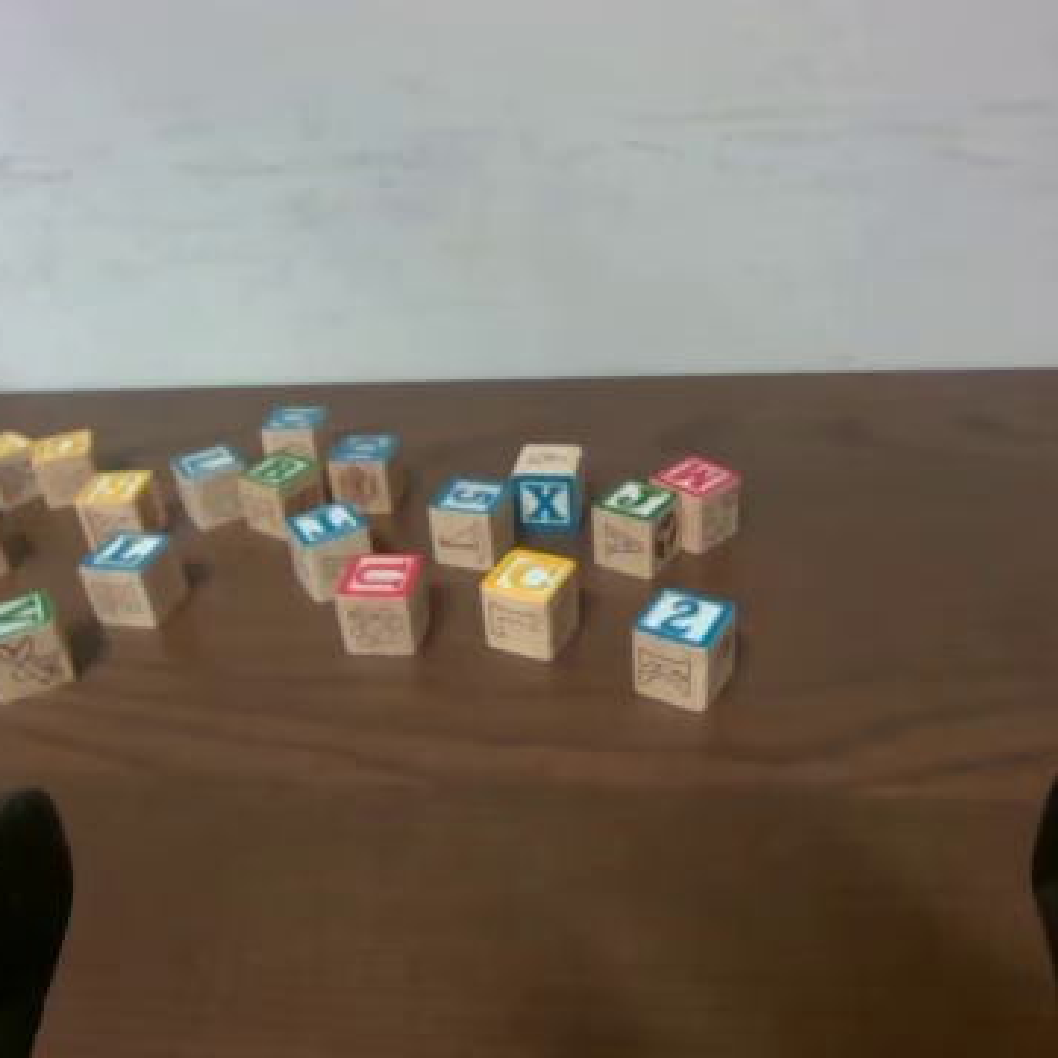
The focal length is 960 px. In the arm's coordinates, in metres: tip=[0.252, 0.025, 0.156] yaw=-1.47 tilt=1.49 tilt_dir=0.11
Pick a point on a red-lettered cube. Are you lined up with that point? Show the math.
Red-lettered cube: pixel (383, 577)
Spot straight below the gripper: below the picture
Offset right in the picture ~ -0.074 m
Offset up in the picture ~ 0.256 m
Picture right, in the arm's axes = (cos(yaw), sin(yaw)) = (cos(-1.47), sin(-1.47)) = (0.101, -0.995)
Picture up, in the arm's axes = (-sin(yaw), cos(yaw)) = (0.995, 0.101)
Move = offset right * picture right + offset up * picture up = -0.074 * (0.101, -0.995) + 0.256 * (0.995, 0.101) = (0.247, 0.099) m
New position = tip + move = (0.252, 0.025) + (0.247, 0.099) = (0.499, 0.124) m
Distance to move = sqrt(0.247**2 + 0.099**2) = 0.266 m
Lined up (within 0.02 m)? 0.266 >= 0.02, so no
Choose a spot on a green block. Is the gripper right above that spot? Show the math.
Green block: pixel (19, 615)
Spot straight below the gripper: below the picture
Offset right in the picture ~ -0.219 m
Offset up in the picture ~ 0.243 m
Picture right, in the arm's axes = (cos(yaw), sin(yaw)) = (cos(-1.47), sin(-1.47)) = (0.101, -0.995)
Picture up, in the arm's axes = (-sin(yaw), cos(yaw)) = (0.995, 0.101)
Move = offset right * picture right + offset up * picture up = -0.219 * (0.101, -0.995) + 0.243 * (0.995, 0.101) = (0.220, 0.242) m
New position = tip + move = (0.252, 0.025) + (0.220, 0.242) = (0.472, 0.267) m
Distance to move = sqrt(0.220**2 + 0.242**2) = 0.327 m
Lined up (within 0.02 m)? 0.327 >= 0.02, so no
